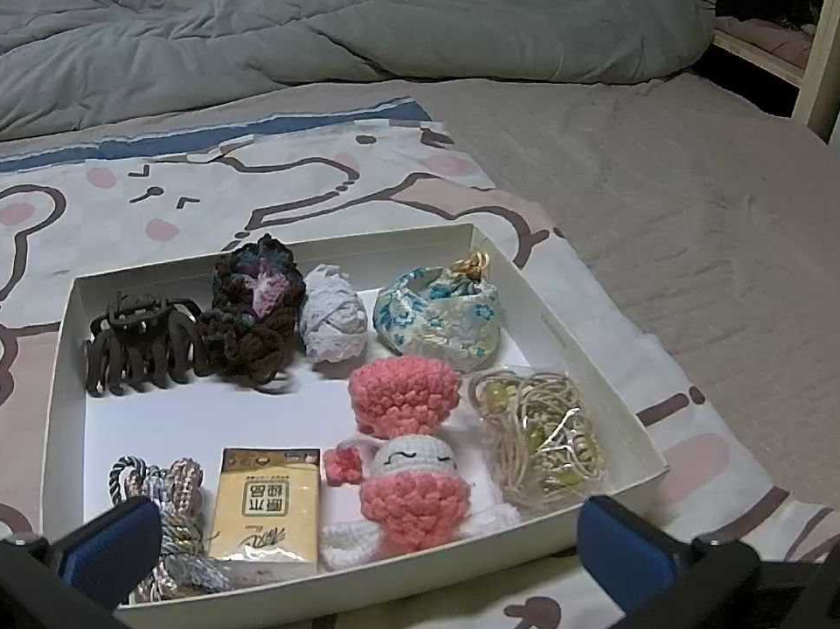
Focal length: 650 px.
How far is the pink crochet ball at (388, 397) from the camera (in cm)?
34.9
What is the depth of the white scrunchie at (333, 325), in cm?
42.3
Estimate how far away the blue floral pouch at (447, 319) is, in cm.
45.9
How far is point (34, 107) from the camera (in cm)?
75.3
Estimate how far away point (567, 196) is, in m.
0.688
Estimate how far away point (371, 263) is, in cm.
50.0
